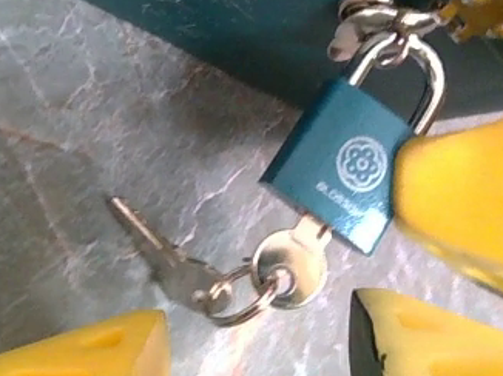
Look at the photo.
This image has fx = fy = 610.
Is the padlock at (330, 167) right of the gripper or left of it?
Going by the photo, right.
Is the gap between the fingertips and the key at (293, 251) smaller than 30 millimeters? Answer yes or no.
yes
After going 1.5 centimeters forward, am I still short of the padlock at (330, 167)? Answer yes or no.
yes
